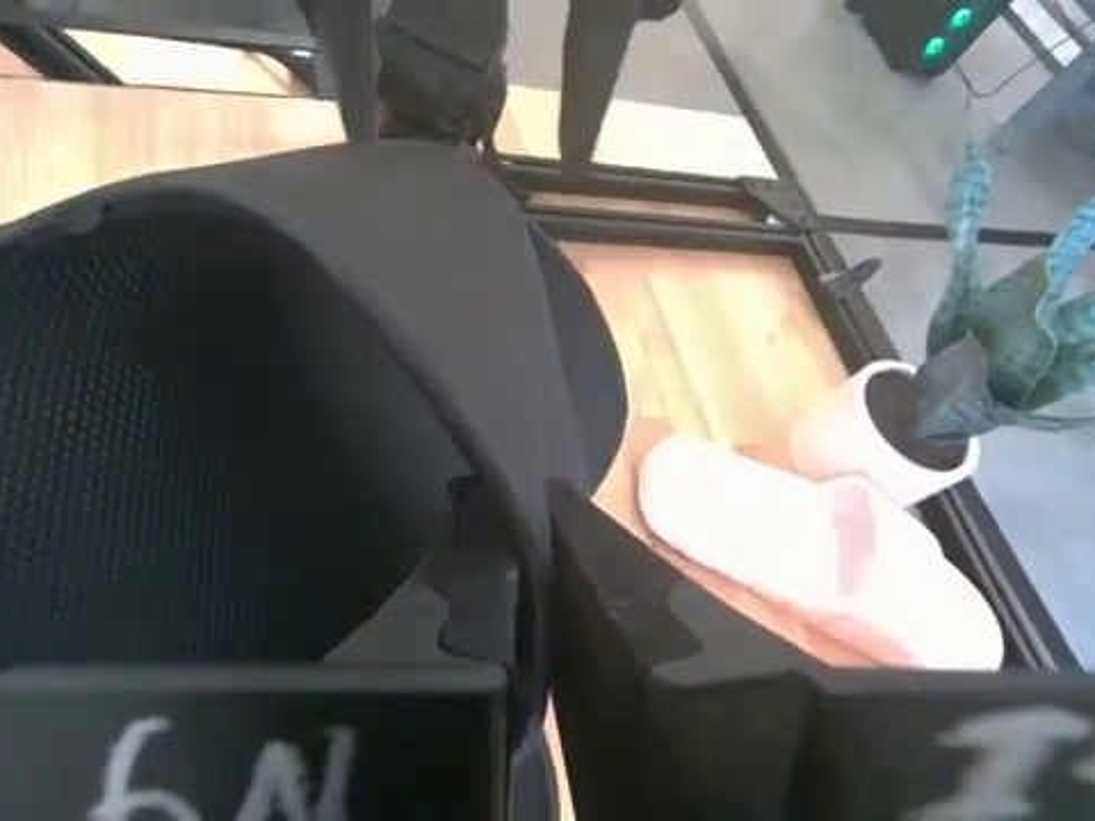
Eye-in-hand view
Input: Tell me if the pink slide at (820, 543) would slide into a 200 millimeters opening without touching the sides. Write 1 for yes and 0 for no.
Output: 1
Input: how long is the pink slide at (820, 543) actually, not in the image
Use mm.
Output: 260
Input: Based on this photo, what's the distance between the white pot at (840, 445) and the green leaf at (970, 181) (mm)?
Output: 181
Input: Please give distance of the small potted plant at (1027, 345) from the pink slide at (820, 543). Use mm.
Output: 162
